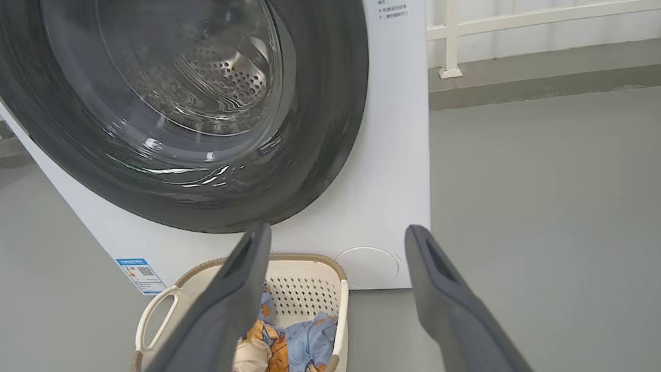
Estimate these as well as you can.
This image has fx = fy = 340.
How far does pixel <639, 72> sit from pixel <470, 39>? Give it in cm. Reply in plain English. Taking depth into account, pixel <470, 39> and pixel <639, 72> are 51.6 cm apart.
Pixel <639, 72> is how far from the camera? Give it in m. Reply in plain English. From the lens, pixel <639, 72> is about 1.008 m away.
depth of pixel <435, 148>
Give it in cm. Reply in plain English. Looking through the camera, pixel <435, 148> is about 97.0 cm away.
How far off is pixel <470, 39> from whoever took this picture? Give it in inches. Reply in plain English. The depth of pixel <470, 39> is 48.0 in.
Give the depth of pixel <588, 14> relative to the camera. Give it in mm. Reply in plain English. The depth of pixel <588, 14> is 1034 mm.
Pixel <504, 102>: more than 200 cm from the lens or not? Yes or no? No
